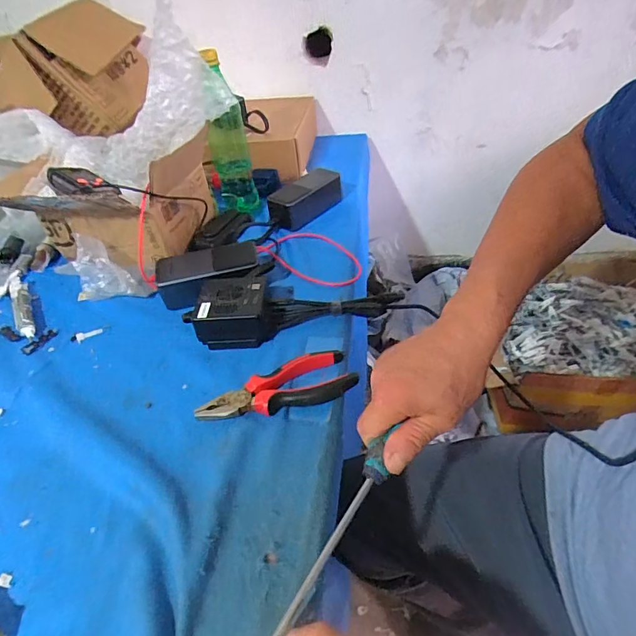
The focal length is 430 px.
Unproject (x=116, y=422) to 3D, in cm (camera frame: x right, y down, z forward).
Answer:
(-20.3, 10.5, 42.9)

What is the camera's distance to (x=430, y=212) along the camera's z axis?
1.099 m

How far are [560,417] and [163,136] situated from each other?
3.179 feet

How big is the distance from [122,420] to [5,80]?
65.4 cm

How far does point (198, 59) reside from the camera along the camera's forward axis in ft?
1.832

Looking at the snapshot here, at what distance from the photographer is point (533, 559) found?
41.2 centimetres

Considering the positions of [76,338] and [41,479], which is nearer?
[41,479]

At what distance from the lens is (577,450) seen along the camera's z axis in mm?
442

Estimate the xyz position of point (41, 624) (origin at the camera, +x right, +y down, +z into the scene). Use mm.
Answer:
(-196, 217, 303)

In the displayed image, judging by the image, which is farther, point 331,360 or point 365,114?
point 365,114

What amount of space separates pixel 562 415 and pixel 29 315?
40.36 inches

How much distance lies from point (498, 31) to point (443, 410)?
83.1cm

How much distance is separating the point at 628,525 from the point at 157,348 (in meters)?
0.479

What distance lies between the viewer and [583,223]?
0.349 metres

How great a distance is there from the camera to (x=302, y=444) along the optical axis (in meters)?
0.391

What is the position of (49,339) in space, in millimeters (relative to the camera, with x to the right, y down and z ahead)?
(-334, 27, 531)

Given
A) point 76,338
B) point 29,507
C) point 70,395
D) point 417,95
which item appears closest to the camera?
point 29,507

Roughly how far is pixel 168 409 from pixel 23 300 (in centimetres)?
30.1

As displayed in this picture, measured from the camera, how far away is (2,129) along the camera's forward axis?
685mm

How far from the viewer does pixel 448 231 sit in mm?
1130

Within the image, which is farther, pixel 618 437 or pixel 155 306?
pixel 155 306

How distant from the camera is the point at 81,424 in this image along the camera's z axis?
429mm

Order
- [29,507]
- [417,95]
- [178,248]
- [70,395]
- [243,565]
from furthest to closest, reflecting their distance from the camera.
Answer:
[417,95] > [178,248] > [70,395] > [29,507] > [243,565]
